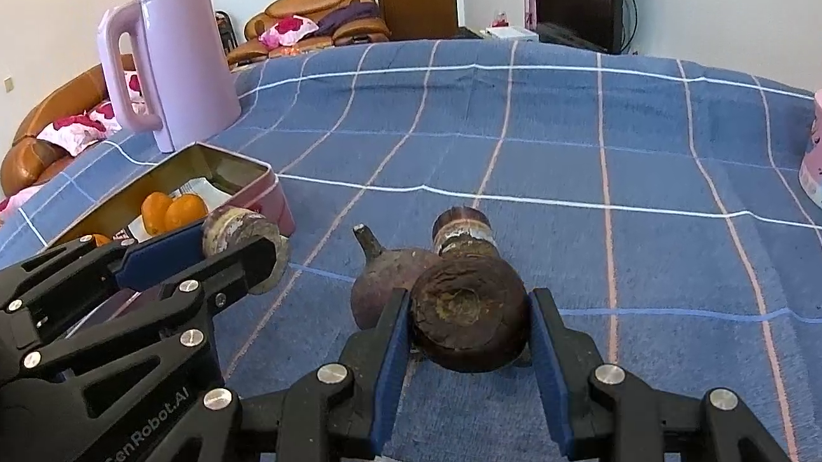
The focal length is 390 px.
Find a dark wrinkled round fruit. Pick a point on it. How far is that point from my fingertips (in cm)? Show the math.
Where the fingertips would meet: pixel (469, 305), depth ≈ 12.9 cm
Dark wrinkled round fruit: pixel (467, 312), depth ≈ 10.8 cm
Ahead = object depth - fingertip depth = 10.8 - 12.9 = -2.1 cm
Right of the fingertips ≈ -0.1 cm
Down from the fingertips ≈ -0.4 cm
Distance = √(ahead² + right² + down²) = √((-2.1)² + (-0.1)² + (-0.4)²) = 2.1 cm
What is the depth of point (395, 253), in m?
0.168
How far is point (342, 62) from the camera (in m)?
0.437
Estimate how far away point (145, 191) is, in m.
0.258
